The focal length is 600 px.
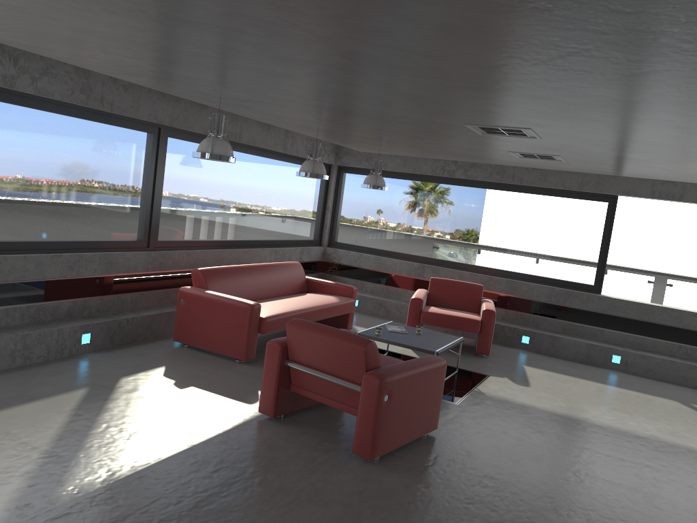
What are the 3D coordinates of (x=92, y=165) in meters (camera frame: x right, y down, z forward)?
(-2.71, -1.02, 6.40)

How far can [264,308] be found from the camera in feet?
22.8

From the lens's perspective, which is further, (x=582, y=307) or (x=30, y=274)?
(x=582, y=307)

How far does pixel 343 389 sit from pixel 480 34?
296cm

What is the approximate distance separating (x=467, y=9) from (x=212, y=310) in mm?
4966

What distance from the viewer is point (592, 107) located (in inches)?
145

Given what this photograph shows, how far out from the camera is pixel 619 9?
6.65ft

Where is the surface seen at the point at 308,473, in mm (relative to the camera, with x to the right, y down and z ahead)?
(-273, 1454, 4139)

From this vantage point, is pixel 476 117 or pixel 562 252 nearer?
pixel 476 117

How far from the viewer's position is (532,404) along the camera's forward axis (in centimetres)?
640

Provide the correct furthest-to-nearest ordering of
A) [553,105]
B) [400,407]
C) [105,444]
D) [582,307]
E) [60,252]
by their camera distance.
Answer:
[582,307] → [60,252] → [400,407] → [105,444] → [553,105]

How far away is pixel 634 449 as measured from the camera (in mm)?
5438

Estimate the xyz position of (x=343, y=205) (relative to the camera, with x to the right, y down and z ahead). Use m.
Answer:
(-0.09, -1.02, 11.00)

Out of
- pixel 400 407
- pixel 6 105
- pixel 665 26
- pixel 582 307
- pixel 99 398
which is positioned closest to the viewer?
pixel 665 26

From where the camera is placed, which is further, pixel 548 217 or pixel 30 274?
pixel 548 217

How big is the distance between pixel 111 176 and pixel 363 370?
12.7 feet

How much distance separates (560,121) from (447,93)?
1013 mm

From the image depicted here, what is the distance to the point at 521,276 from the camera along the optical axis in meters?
9.58

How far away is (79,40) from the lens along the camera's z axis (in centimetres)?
373

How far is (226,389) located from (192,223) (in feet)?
9.92

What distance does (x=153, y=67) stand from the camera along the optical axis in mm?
4351

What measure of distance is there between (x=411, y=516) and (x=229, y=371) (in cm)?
292

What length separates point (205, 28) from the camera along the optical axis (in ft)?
9.90
